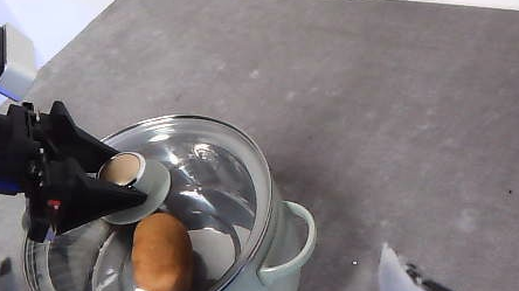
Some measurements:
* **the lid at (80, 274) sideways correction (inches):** left by 5
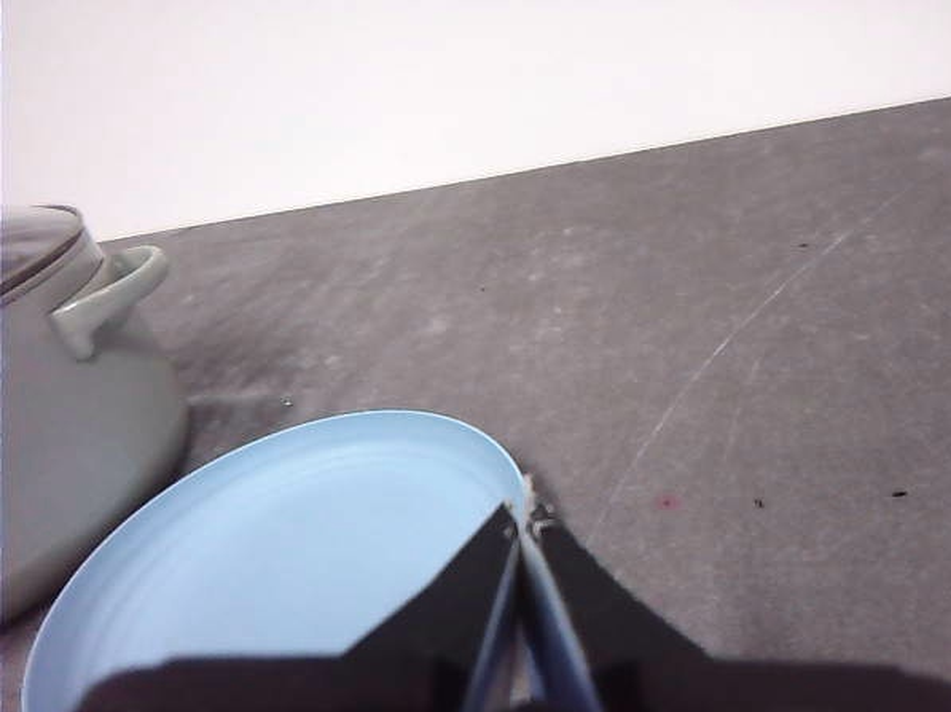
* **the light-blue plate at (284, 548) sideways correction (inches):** left by 4
